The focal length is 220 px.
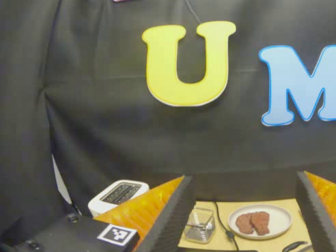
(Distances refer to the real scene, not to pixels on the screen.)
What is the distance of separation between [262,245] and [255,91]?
0.61 metres

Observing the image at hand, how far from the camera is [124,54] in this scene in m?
0.85

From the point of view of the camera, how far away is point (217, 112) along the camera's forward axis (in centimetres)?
77.5

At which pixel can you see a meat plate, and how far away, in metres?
(259, 220), 0.653 metres

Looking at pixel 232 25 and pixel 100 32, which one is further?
pixel 100 32

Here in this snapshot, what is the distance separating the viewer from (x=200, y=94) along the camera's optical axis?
0.77m

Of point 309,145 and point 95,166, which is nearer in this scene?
point 309,145

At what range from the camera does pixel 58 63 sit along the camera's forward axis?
3.159 ft

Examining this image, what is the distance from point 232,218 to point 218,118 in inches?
17.03

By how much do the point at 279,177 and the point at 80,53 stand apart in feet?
3.43

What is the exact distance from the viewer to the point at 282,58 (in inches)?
26.24

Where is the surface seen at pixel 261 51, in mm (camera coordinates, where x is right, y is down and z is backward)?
(331, -303, -687)

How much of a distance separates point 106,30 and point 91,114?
1.362 feet

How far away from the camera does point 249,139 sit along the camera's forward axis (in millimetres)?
760

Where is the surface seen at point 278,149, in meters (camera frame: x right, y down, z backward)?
(0.400, 0.115, -0.733)

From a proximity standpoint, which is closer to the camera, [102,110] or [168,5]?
[168,5]

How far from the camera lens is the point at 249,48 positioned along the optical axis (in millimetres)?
703

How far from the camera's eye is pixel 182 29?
0.76 metres
